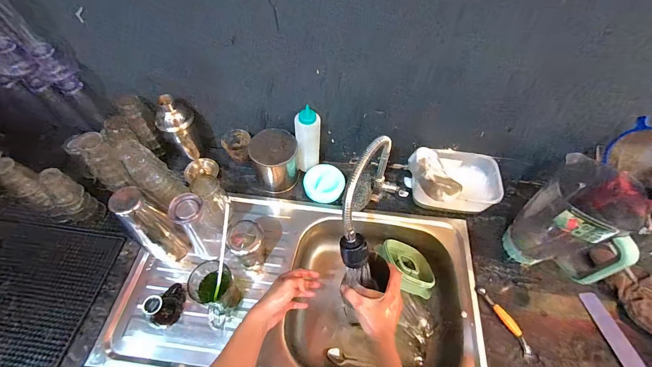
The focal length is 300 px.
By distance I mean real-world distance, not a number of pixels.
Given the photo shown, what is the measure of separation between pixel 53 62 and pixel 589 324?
1.244 metres

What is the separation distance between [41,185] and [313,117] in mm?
579

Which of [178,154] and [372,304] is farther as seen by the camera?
[178,154]

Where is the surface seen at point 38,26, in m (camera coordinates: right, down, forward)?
(-0.561, -0.306, 0.589)

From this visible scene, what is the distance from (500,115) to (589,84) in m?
0.153

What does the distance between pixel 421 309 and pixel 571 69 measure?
1.874 ft

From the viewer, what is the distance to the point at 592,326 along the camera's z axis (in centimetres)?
62.6

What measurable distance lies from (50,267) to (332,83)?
0.757 m

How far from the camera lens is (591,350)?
0.601 meters

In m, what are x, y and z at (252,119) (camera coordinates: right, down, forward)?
(-0.185, -0.163, 0.765)

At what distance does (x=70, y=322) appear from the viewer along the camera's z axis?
615 millimetres

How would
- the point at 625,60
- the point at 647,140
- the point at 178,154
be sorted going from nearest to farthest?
the point at 625,60 → the point at 647,140 → the point at 178,154

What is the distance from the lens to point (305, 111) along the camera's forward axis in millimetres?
678

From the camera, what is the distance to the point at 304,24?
1.821 ft

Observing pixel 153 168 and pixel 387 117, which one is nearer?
pixel 153 168

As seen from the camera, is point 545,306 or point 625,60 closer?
point 625,60

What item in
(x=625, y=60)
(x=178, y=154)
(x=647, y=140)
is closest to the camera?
(x=625, y=60)

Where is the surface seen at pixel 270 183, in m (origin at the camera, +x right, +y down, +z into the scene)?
(-0.143, 0.001, 0.783)

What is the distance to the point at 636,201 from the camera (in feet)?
1.832

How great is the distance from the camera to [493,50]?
0.550 metres

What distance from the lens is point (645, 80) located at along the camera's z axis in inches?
21.69

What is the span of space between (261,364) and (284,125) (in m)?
0.515

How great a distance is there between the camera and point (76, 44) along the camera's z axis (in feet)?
2.070
